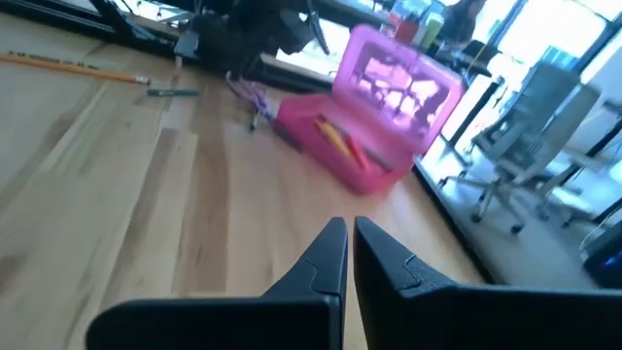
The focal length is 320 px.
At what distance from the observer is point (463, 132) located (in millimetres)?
3081

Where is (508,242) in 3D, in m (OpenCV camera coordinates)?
(1.286, 0.434, 2.082)

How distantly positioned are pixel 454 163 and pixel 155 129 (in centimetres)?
277.9

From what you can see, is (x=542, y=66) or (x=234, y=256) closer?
(x=234, y=256)

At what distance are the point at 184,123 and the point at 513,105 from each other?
7.619ft

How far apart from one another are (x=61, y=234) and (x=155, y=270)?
0.079 meters

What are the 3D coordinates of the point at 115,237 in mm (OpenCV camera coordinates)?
(-169, 51, 265)

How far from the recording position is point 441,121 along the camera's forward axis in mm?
474

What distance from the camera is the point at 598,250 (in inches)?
84.96

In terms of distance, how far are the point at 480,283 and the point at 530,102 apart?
7.069 feet

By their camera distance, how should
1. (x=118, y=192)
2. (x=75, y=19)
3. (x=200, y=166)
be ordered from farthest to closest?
(x=75, y=19), (x=200, y=166), (x=118, y=192)

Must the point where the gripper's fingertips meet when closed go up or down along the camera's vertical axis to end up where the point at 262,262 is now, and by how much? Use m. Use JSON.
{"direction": "down", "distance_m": 0.063}

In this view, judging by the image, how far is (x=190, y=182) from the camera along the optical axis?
0.348 metres

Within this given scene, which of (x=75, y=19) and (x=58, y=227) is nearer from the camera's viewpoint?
(x=58, y=227)

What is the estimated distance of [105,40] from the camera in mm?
525

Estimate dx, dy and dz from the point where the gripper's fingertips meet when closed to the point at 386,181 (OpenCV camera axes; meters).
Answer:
(0.095, -0.012, 0.358)

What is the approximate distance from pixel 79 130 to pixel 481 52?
281.5cm

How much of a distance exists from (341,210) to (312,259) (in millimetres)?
339

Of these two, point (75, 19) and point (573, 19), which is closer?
point (75, 19)

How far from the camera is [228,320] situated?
0.035 metres

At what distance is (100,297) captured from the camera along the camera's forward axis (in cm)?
22.7

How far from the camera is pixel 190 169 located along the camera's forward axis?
36.3 centimetres

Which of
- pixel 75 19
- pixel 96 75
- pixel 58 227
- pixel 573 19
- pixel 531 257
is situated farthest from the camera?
pixel 573 19

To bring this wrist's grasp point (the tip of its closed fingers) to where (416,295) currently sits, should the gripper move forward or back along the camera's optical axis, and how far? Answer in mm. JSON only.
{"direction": "back", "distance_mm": 54}

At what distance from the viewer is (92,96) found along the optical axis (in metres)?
0.401

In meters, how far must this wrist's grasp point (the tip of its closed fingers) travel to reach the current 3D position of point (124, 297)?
0.208

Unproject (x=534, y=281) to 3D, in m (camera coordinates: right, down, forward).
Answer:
(1.284, 0.611, 1.835)
